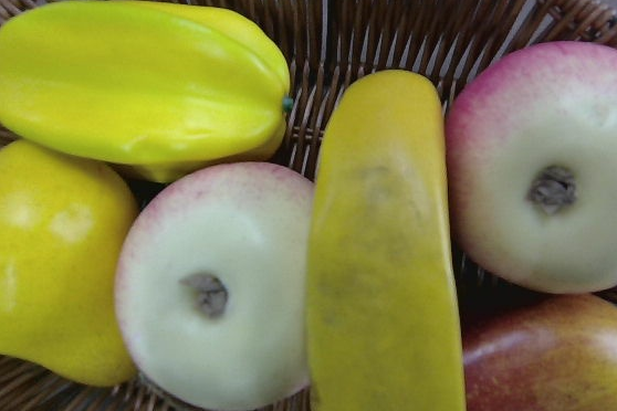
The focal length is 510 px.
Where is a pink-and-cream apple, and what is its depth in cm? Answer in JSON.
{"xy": [572, 149], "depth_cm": 14.0}
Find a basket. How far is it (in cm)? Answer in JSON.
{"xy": [351, 8], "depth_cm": 20.1}
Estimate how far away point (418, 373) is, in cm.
12.1
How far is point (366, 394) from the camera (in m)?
0.122
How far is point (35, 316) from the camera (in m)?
0.155
